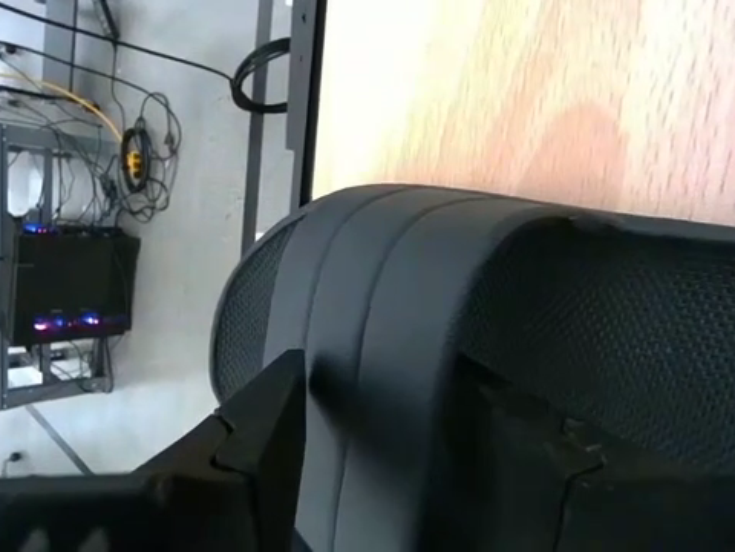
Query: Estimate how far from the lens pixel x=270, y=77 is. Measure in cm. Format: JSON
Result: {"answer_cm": 138.8}
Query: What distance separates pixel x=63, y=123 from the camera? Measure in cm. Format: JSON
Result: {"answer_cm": 218.4}
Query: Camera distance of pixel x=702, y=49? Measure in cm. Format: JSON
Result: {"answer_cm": 11.3}
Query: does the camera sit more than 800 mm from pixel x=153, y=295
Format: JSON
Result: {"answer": true}
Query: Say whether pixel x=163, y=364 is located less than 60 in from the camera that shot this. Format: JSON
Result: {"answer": false}
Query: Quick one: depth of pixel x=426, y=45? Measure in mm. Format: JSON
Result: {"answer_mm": 156}
